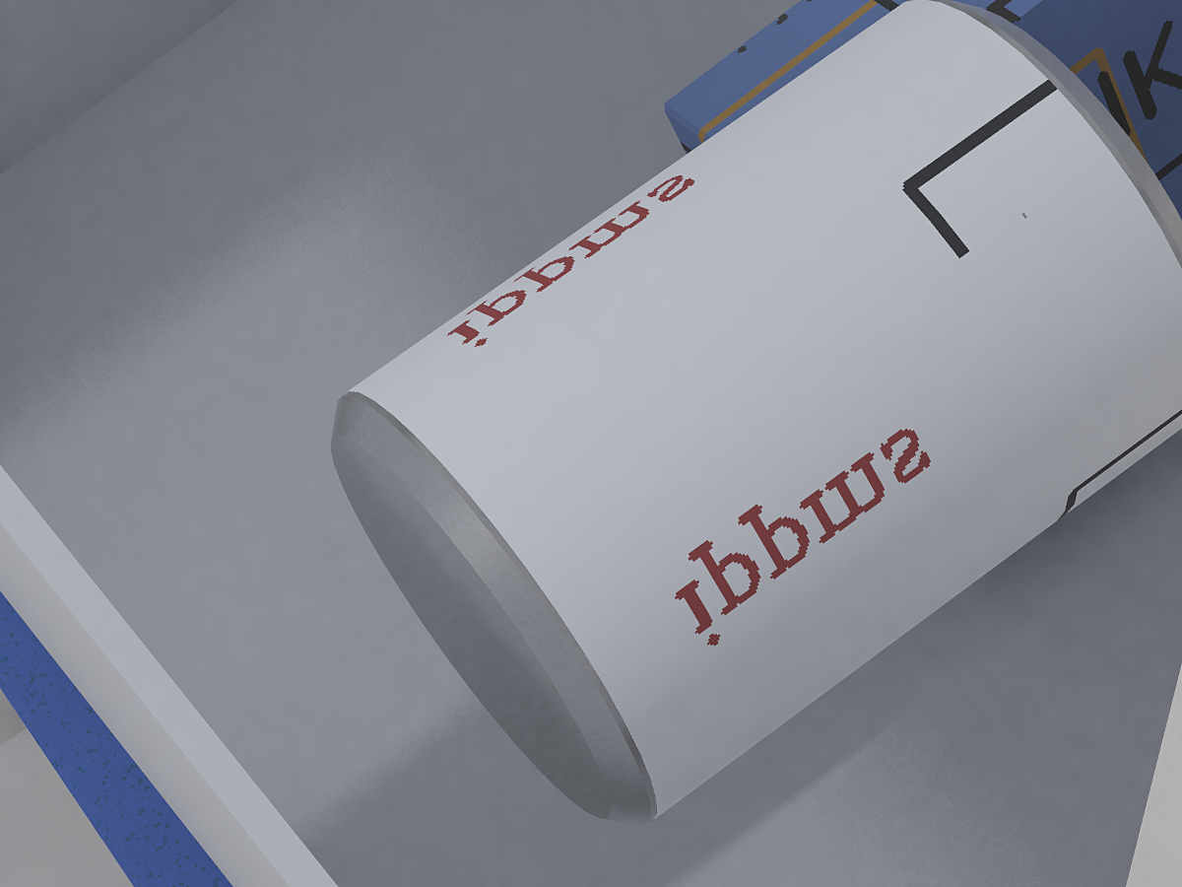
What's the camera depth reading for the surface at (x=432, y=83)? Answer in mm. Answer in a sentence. The surface at (x=432, y=83) has a depth from the camera of 733 millimeters.
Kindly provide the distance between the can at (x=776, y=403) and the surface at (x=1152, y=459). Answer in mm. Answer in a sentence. Measured point to point, the can at (x=776, y=403) and the surface at (x=1152, y=459) are 168 millimeters apart.
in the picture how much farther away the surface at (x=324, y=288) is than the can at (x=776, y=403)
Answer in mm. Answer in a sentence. Taking the can at (x=776, y=403) as the reference, the surface at (x=324, y=288) is farther away by 183 millimeters.
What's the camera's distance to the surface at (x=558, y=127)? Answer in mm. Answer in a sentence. By my estimate, the surface at (x=558, y=127) is 726 millimeters from the camera.
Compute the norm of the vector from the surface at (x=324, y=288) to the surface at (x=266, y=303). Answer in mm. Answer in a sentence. The vector from the surface at (x=324, y=288) to the surface at (x=266, y=303) has a length of 11 millimeters.
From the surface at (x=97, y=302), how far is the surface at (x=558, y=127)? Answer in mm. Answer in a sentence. The 3D distance between the surface at (x=97, y=302) and the surface at (x=558, y=127) comes to 90 millimeters.
